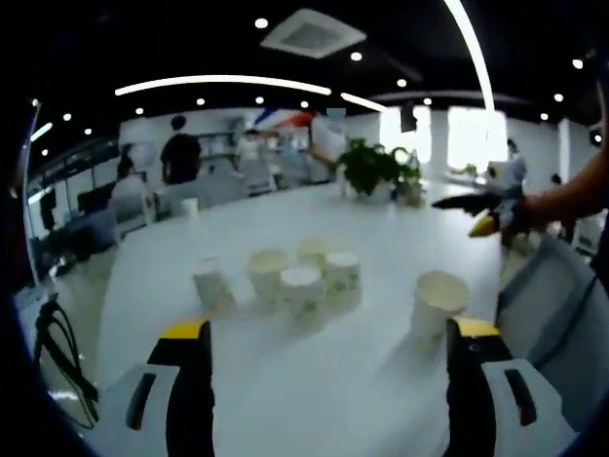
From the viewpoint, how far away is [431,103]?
388.2 cm

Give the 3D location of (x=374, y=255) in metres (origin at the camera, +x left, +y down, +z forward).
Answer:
(-0.162, 0.063, 0.460)

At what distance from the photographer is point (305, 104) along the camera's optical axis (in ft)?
18.438

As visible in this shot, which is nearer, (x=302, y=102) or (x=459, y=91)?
(x=459, y=91)

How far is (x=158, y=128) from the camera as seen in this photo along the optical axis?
3.264 metres

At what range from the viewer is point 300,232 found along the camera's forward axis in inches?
24.75

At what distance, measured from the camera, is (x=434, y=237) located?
528mm

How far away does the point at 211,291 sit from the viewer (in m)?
0.268

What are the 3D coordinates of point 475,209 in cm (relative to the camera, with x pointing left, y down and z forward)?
(-32.6, -3.9, 29.9)

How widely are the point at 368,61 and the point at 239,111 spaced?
3288 millimetres

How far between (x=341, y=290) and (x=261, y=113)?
18.785 ft

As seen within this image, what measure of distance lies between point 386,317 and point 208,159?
16.407 feet

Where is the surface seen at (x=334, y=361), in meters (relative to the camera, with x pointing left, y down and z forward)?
(-0.034, 0.160, 0.213)

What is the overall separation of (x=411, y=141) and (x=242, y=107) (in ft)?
14.774

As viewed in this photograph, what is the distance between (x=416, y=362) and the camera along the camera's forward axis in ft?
0.610

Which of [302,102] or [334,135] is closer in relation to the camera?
[334,135]

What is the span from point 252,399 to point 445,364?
0.760ft

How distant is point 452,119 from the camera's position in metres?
3.572

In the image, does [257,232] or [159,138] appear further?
[159,138]

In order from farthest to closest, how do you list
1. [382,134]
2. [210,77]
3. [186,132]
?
[382,134] → [186,132] → [210,77]

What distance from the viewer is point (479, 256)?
388 millimetres

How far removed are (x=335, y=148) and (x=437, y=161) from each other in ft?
13.841

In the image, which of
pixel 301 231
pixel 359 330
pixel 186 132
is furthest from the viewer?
pixel 186 132
